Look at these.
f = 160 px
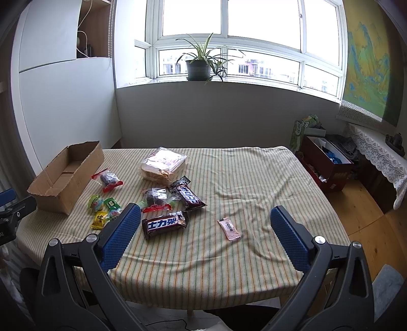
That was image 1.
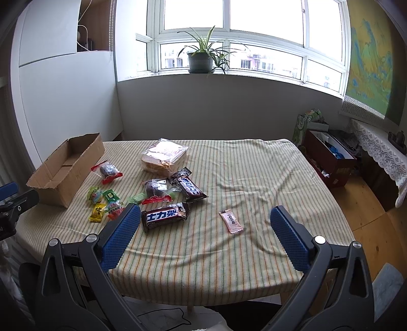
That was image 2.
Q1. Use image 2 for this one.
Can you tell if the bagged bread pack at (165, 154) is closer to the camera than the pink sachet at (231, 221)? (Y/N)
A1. N

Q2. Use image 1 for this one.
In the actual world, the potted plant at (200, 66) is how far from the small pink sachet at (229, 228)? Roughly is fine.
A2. Approx. 0.76 m

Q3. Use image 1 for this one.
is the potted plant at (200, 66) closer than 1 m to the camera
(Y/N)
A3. Y

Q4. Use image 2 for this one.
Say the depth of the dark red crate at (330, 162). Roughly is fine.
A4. Approx. 0.55 m

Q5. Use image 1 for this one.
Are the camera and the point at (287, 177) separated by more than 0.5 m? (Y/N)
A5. N

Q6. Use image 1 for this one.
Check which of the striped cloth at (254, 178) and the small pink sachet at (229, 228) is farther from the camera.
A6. The striped cloth

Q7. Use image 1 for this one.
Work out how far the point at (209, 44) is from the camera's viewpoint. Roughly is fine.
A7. Approx. 1.18 m

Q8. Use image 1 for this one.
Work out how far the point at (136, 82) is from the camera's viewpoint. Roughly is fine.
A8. Approx. 1.00 m

